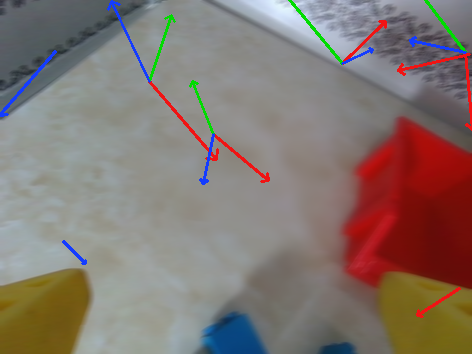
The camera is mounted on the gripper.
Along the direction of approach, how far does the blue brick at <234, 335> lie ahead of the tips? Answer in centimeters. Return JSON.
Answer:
{"result_cm": 6.7}
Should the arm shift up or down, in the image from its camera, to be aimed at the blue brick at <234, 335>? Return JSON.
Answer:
{"result": "down"}
